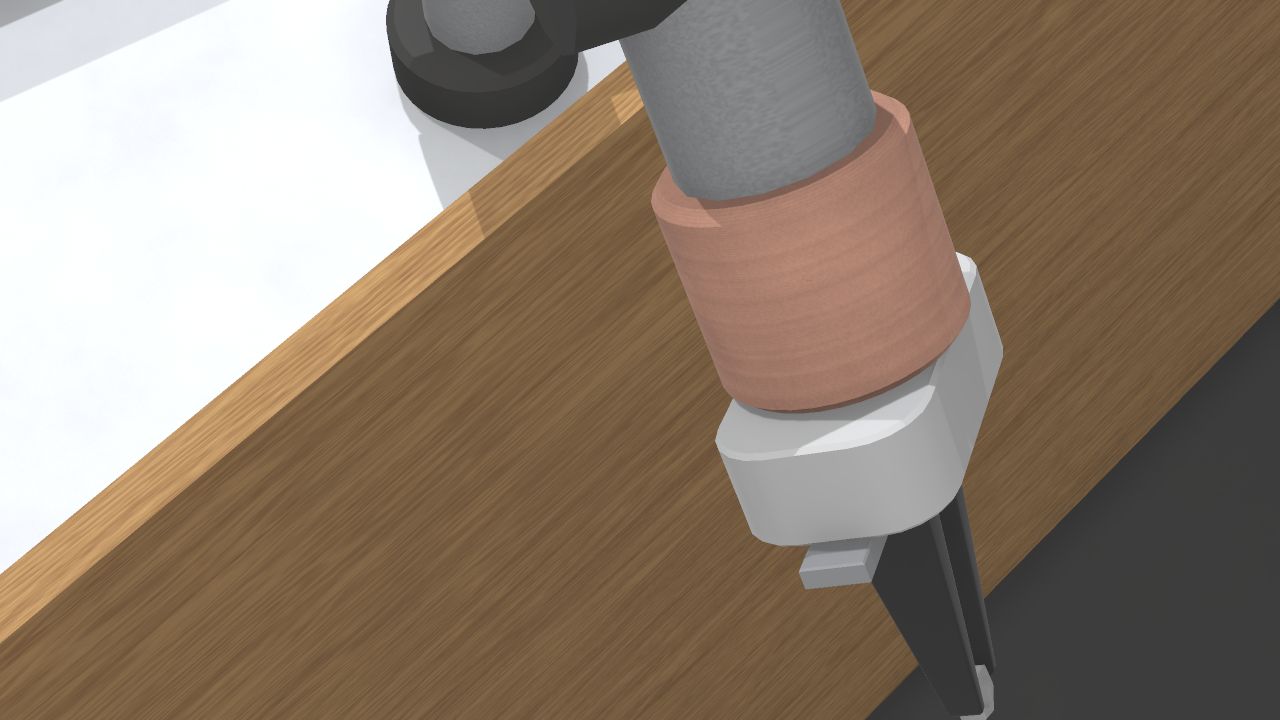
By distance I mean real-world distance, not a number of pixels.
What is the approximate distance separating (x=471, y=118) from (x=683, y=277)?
1.611 feet

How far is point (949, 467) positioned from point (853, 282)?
0.166 ft

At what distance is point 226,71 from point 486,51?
12.9 cm

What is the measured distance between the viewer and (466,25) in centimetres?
97.8

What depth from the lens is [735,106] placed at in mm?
498

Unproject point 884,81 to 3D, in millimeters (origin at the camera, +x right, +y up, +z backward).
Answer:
(110, 125, -1019)

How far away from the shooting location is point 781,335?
20.39 inches

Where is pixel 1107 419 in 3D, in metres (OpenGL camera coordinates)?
(0.380, -0.048, -1.841)

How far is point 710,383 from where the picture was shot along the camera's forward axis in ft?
3.60

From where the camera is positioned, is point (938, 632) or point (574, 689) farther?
point (574, 689)

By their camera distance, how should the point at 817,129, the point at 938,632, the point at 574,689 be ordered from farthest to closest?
1. the point at 574,689
2. the point at 938,632
3. the point at 817,129

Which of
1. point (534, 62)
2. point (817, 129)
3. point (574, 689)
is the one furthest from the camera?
point (574, 689)

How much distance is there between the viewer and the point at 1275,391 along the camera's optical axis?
202.2 cm

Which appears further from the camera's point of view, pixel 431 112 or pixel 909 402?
pixel 431 112

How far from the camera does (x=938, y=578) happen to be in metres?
0.56

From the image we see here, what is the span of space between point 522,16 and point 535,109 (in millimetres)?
45

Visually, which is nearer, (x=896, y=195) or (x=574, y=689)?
(x=896, y=195)

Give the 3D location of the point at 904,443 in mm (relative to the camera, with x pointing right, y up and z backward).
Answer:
(60, -19, -514)

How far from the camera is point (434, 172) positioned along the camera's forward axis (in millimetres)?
1007

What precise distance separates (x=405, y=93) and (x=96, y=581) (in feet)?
1.07

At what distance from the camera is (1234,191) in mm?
1667

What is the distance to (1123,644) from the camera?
1.90m

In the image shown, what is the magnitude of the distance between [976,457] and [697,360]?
0.57 metres
